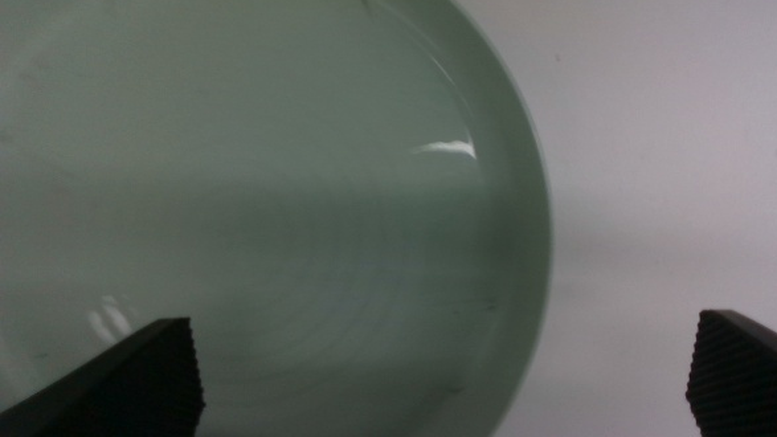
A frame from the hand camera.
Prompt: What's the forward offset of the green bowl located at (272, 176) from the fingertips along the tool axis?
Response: 0.079 m.

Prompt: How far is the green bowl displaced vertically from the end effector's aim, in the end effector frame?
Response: 0.011 m up.

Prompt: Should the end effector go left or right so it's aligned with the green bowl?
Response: Left.

